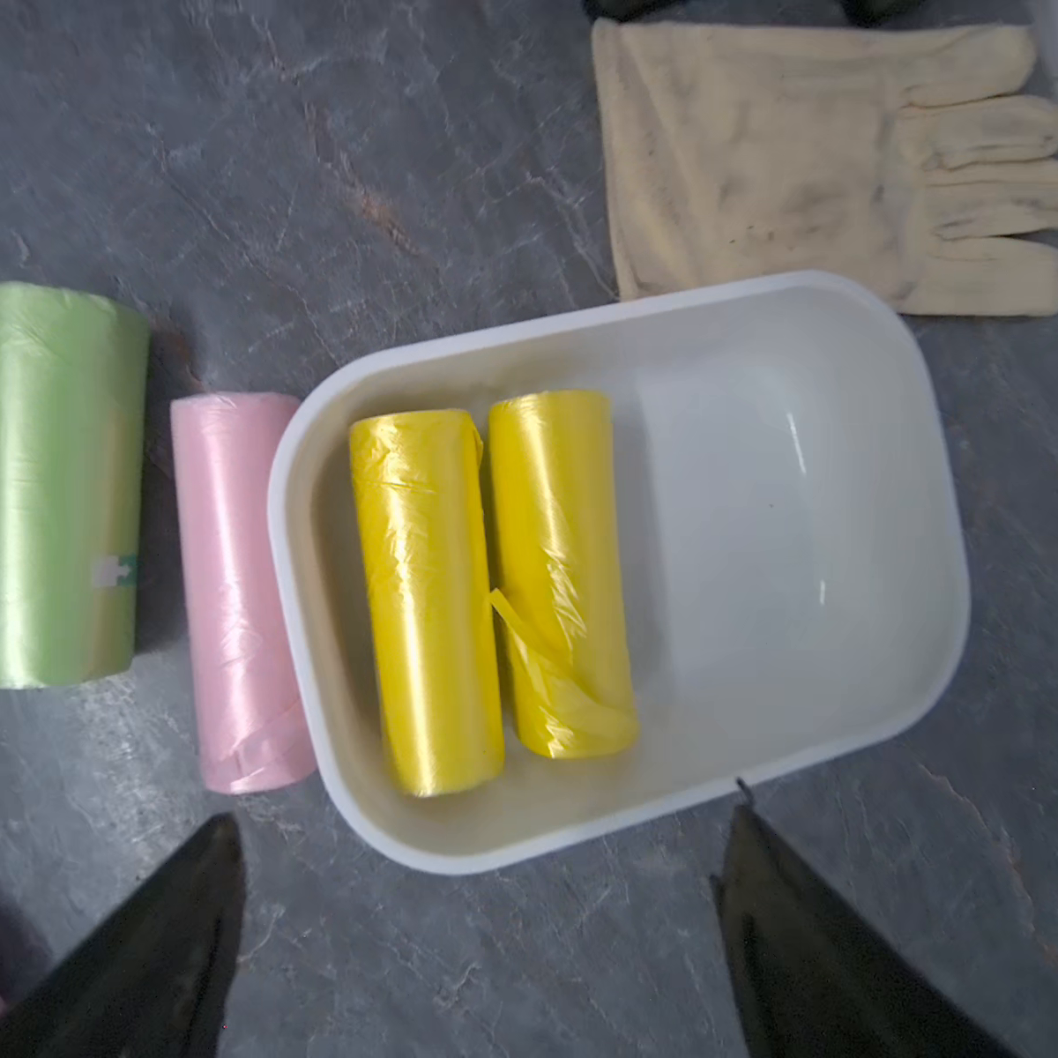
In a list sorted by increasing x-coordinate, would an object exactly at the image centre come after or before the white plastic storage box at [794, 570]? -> before
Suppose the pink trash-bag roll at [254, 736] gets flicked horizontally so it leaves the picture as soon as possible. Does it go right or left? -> left
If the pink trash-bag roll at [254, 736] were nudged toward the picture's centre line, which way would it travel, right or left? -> right
